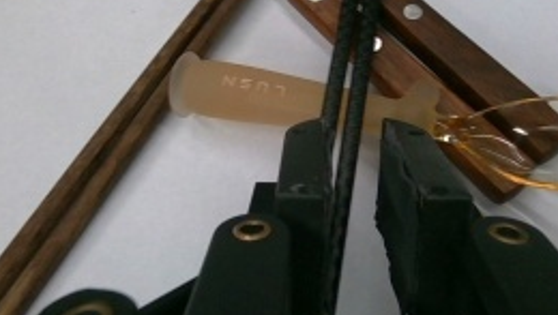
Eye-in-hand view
Query: Is it the case that the amber plastic spoon near x=262, y=93 is closer to the camera than the surface at x=26, y=16? Write 1 for yes and 0 for no.
Result: 1
Query: Looking at this photo, what's the depth of the surface at x=37, y=266?
Result: around 148 millimeters
Query: Between the surface at x=312, y=247 and the surface at x=86, y=215, which is nearer the lens?
Result: the surface at x=312, y=247
Query: What's the camera depth reading for the surface at x=370, y=234?
Result: around 131 millimeters
Query: Does the surface at x=346, y=176 sit beyond the 200 millimeters mark from the camera? Write 1 for yes and 0 for no.
Result: 0
